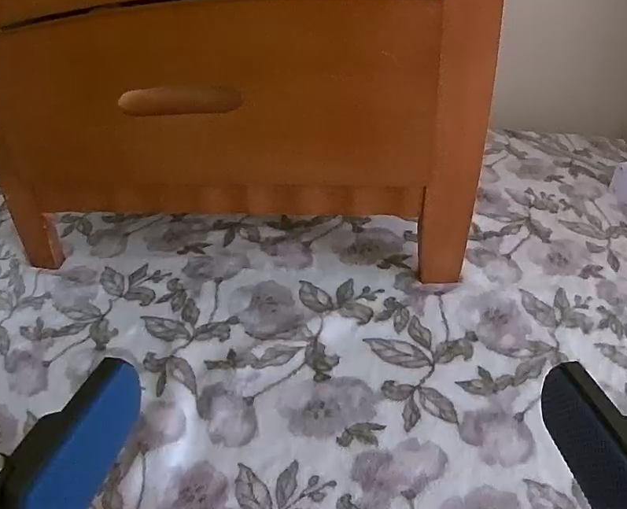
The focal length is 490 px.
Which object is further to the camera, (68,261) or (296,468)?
(68,261)

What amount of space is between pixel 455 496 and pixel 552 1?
2.226 ft

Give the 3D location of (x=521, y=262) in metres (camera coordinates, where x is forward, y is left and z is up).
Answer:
(0.475, -0.217, -0.011)

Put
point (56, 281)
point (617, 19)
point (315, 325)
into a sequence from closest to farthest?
point (315, 325)
point (56, 281)
point (617, 19)

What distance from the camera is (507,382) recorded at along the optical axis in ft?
1.204

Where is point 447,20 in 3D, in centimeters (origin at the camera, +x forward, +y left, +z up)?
(30.6, -9.5, 16.6)

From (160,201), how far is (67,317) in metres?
0.155

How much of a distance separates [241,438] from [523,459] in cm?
21.1

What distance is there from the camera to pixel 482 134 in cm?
36.2

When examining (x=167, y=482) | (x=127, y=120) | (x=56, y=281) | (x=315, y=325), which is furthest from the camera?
(x=56, y=281)

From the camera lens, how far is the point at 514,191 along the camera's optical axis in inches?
22.66

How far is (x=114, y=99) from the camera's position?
1.139 feet

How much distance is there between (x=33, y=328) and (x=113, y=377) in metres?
0.404

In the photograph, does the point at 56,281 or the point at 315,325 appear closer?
the point at 315,325

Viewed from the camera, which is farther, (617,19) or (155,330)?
(617,19)

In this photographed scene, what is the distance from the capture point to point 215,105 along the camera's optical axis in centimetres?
34.9

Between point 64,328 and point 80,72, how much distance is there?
241mm

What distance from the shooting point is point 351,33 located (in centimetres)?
30.8

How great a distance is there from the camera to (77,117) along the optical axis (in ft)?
1.182

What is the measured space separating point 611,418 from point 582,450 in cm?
1.2

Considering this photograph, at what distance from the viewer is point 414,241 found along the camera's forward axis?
0.513 meters

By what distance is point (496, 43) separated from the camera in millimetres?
312

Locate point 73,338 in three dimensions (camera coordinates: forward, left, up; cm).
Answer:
(41.7, 22.8, -8.3)
